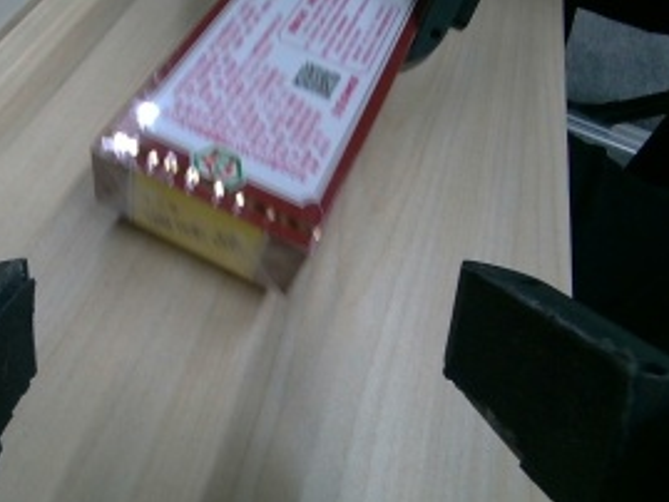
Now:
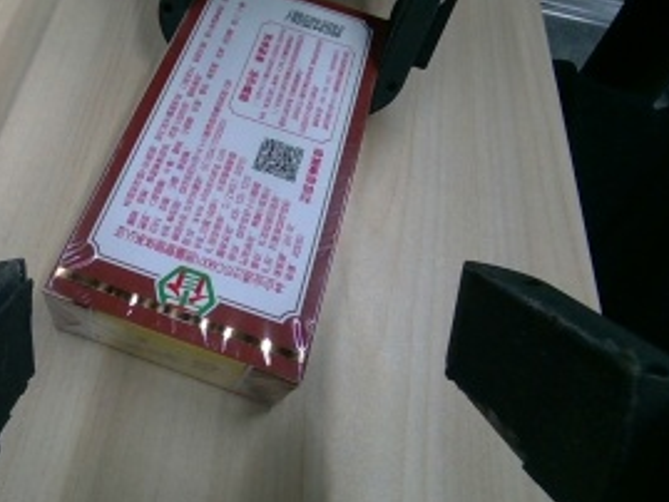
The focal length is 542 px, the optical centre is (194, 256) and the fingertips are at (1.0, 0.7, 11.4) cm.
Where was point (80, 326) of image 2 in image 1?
[119, 196]
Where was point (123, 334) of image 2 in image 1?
[156, 201]
